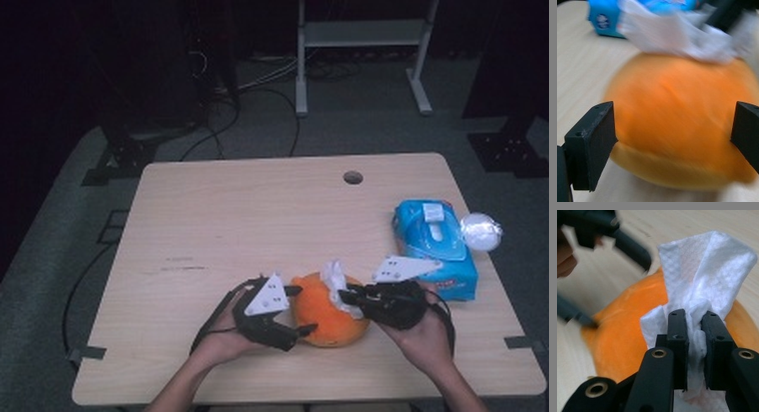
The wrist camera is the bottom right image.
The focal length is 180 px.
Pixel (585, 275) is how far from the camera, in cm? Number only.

31.2

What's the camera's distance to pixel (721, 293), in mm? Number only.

106

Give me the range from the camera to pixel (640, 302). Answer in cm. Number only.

11.9

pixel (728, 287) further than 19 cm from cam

nope

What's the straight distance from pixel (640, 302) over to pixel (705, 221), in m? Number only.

0.340

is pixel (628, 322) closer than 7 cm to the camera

nope

